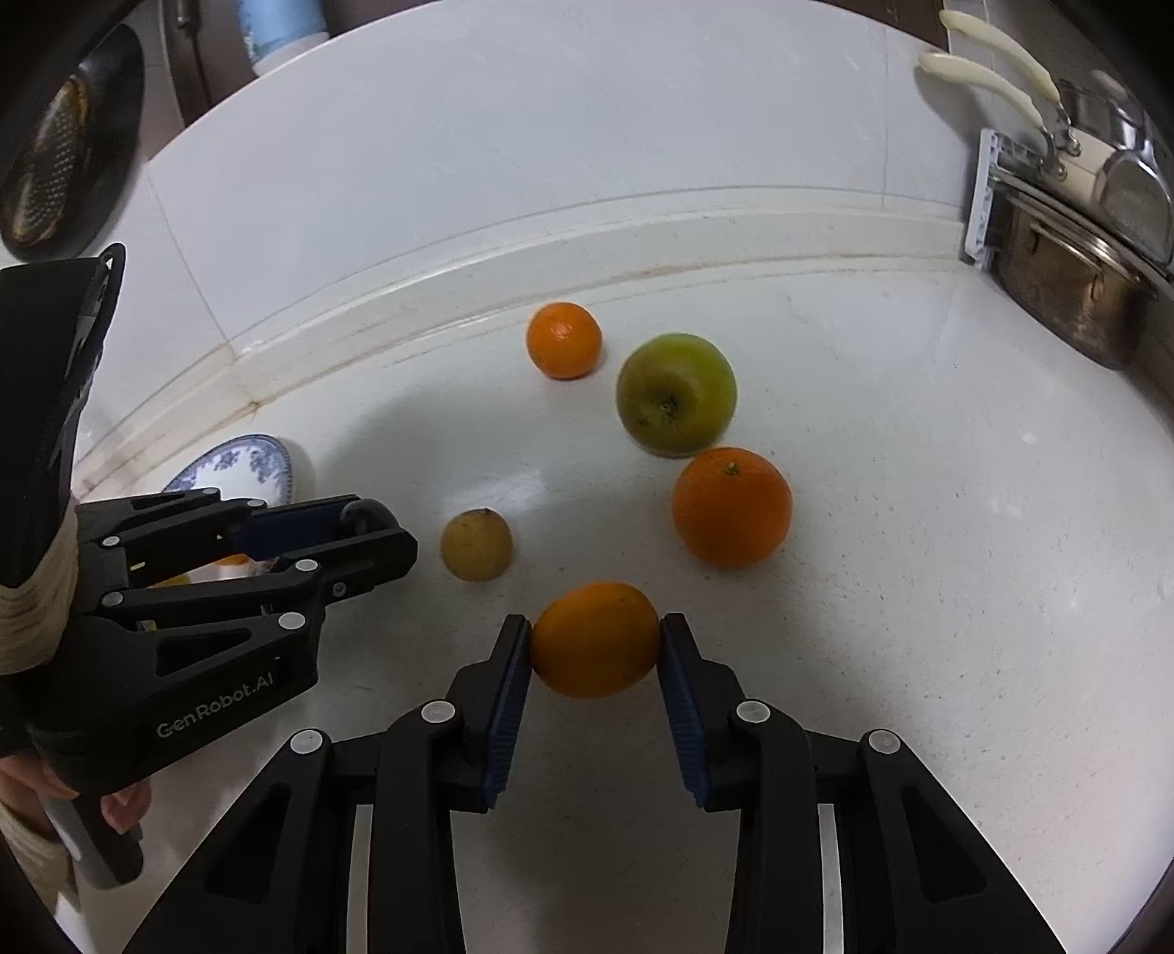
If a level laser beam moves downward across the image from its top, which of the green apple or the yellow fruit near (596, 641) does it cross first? the green apple
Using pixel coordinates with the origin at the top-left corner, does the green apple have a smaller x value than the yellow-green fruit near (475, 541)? no
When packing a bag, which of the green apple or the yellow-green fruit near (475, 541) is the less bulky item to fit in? the yellow-green fruit
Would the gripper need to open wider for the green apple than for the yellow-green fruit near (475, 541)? yes
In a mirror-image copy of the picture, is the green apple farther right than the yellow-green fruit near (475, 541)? no
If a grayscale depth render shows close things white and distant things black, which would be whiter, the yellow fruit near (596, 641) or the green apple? the yellow fruit
